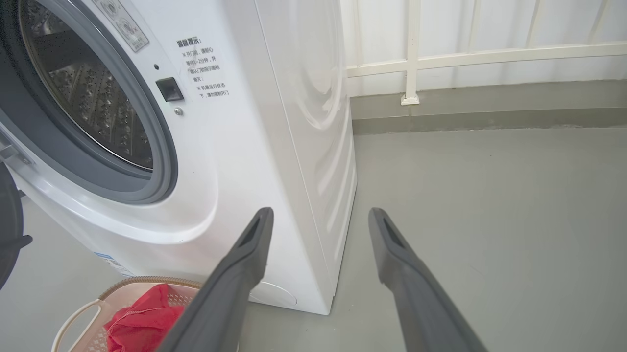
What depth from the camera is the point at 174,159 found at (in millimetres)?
291

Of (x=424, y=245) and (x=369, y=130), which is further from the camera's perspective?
(x=369, y=130)

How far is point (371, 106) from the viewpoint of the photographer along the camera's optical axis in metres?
0.953

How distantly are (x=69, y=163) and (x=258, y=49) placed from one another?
0.402 meters

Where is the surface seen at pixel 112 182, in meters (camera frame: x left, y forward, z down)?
(0.331, 0.389, 0.010)

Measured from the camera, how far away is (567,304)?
376 mm

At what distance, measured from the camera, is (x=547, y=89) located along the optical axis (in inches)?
32.15

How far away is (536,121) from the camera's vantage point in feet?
2.456

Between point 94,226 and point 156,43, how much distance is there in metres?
0.419

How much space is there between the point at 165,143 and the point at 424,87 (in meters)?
0.982

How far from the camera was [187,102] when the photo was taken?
0.228m

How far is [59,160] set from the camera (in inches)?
14.35

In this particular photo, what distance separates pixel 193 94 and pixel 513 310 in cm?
56.5

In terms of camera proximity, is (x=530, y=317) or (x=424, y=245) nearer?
(x=530, y=317)

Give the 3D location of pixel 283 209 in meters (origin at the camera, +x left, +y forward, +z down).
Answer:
(0.031, 0.266, 0.038)

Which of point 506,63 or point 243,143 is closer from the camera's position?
point 243,143

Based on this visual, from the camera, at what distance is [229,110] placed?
0.202 m

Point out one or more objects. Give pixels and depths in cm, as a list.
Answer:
- white wall (539, 20): 69.9 cm
- low grey kerb (490, 105): 79.6 cm
